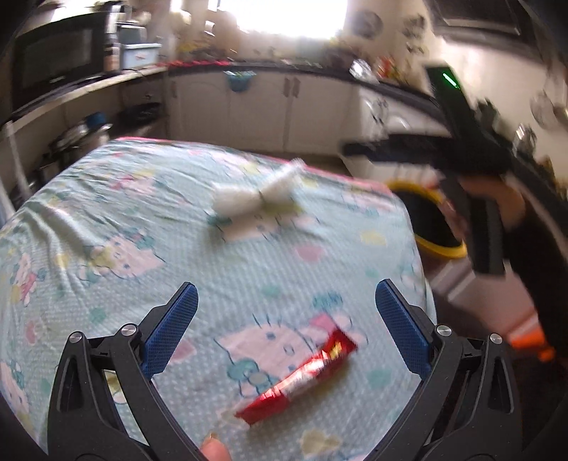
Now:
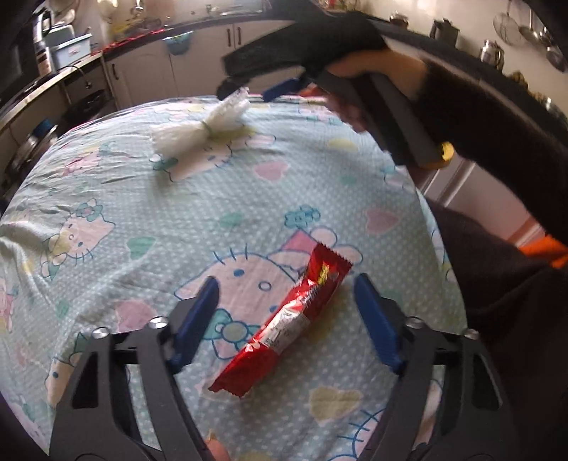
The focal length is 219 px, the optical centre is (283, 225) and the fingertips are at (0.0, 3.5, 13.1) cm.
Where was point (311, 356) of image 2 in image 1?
[312, 407]
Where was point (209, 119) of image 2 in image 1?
[265, 190]
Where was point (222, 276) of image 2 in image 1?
[256, 336]
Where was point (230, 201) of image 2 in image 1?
[272, 274]
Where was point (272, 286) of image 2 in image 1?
[294, 351]
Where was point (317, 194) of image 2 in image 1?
[343, 282]
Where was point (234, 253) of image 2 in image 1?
[270, 320]
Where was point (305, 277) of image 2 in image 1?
[321, 348]
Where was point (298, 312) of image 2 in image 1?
[311, 374]
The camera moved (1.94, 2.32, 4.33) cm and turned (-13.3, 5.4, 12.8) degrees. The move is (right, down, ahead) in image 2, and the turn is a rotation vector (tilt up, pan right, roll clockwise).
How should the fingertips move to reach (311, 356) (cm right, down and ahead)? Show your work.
Match in image 1: (312, 407)
Lens distortion: too large to triangulate
Estimated depth: about 11.4 cm
Right of the camera: about 1.7 cm
Down from the camera: about 7.9 cm
From the fingertips = (right, down, depth) - fingertips = (1.7, 7.9, 11.4) - (0.0, 3.5, 13.1) = (1.7, 4.4, -1.7) cm
Would the fingertips close on that exact spot? no
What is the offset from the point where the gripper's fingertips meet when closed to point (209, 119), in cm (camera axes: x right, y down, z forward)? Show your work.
Match in image 1: (265, 190)
Lens distortion: too large to triangulate
Estimated depth: about 22.5 cm
Right of the camera: about -8.7 cm
Down from the camera: about -12.5 cm
From the fingertips = (right, down, depth) - fingertips = (-8.7, -12.5, 22.5) - (0.0, 3.5, 13.1) = (-8.7, -16.0, 9.4) cm
Would the fingertips close on that exact spot? no
